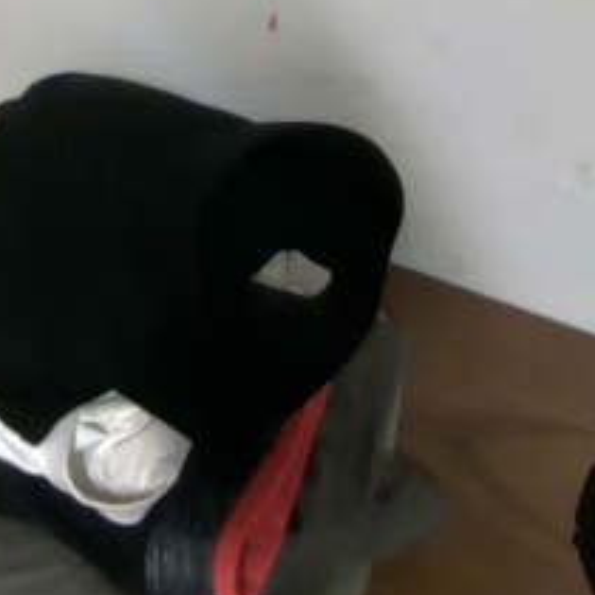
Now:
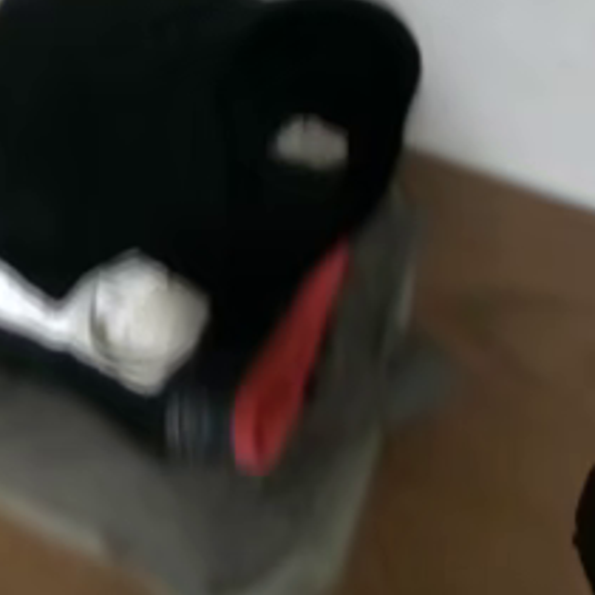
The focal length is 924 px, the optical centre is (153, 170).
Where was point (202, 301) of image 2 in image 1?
[184, 438]
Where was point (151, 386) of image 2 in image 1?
[131, 526]
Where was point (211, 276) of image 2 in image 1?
[192, 413]
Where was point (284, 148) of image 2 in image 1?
[267, 284]
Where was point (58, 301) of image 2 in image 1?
[36, 434]
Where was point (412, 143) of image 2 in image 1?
[395, 264]
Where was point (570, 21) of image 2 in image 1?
[552, 149]
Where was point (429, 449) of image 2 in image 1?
[417, 585]
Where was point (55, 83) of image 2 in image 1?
[37, 211]
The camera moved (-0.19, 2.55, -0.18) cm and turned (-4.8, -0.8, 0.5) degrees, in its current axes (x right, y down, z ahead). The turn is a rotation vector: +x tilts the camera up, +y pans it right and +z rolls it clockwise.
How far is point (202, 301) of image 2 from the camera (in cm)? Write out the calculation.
Same point in image 1: (184, 438)
Lens distortion: small
Without the rotation = (184, 438) rotated by (4.8, 0.8, -0.5) degrees = (198, 356)
Parallax in y = 356 − 301 = 55 px
Pixels from centre = 356 − 170 = 186 px
Depth = (focal length × move down − pixels from centre × move ahead) ÷ parallax = (924 × 2.55 − 186 × (-0.18)) ÷ 55 = (2356.2 − (-33.48)) ÷ 55 = 2389.68 ÷ 55 = 43.4 cm
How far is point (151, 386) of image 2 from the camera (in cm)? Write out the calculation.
Same point in image 1: (131, 526)
Lens distortion: small
Without the rotation = (131, 526) rotated by (4.8, 0.8, -0.5) degrees = (147, 440)
Parallax in y = 440 − 386 = 54 px
Pixels from centre = 440 − 170 = 270 px
Depth = (focal length × move down − pixels from centre × move ahead) ÷ parallax = (924 × 2.55 − 270 × (-0.18)) ÷ 54 = (2356.2 − (-48.6)) ÷ 54 = 2404.8 ÷ 54 = 44.5 cm
